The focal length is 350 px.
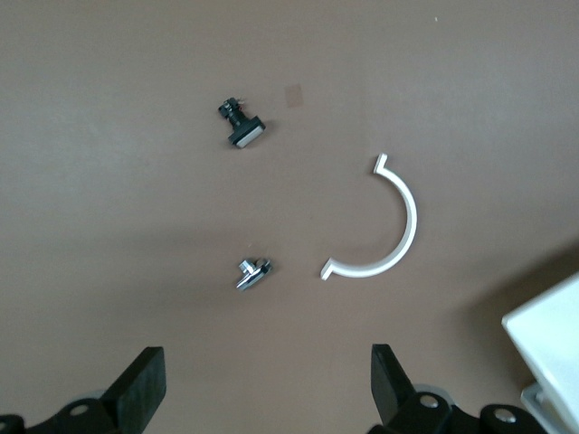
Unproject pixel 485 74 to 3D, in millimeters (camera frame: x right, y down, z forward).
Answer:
(263, -199, 473)

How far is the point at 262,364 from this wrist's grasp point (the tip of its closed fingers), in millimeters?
421

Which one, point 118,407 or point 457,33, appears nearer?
point 118,407

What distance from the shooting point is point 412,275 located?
1.701ft

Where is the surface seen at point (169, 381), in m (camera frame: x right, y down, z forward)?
(-0.198, 0.258, 0.561)

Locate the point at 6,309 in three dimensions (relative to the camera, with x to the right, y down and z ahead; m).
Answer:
(-0.455, 0.142, 0.554)

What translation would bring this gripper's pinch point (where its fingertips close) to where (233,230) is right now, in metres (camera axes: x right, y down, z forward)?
(-0.076, -0.049, 0.356)

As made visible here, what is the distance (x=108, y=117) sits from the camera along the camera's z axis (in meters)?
0.503

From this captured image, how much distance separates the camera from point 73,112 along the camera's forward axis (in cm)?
50.4

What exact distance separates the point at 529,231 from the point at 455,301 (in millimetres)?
146

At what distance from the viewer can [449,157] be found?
0.491m

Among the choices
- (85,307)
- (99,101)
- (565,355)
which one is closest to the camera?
(565,355)

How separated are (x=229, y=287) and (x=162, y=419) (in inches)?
10.16

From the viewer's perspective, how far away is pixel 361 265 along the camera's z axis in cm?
51.9

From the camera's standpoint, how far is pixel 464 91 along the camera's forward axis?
1.567ft

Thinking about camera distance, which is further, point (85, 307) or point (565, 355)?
point (85, 307)

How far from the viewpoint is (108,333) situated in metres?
0.553

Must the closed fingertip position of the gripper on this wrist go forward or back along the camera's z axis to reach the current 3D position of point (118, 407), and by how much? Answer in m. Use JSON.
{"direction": "back", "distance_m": 0.051}

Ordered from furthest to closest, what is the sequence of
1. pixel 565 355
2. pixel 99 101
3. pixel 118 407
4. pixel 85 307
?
pixel 85 307 → pixel 99 101 → pixel 565 355 → pixel 118 407

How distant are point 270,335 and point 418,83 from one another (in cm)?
42.6

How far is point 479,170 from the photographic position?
492mm

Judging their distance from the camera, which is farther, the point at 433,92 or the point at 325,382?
the point at 325,382

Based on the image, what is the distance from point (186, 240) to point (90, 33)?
1.046 feet

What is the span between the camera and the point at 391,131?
489 mm

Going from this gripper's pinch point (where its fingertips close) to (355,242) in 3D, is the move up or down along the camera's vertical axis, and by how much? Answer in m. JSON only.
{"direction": "up", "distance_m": 0.030}

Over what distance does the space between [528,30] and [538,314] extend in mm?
372

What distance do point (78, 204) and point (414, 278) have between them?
1.693 ft
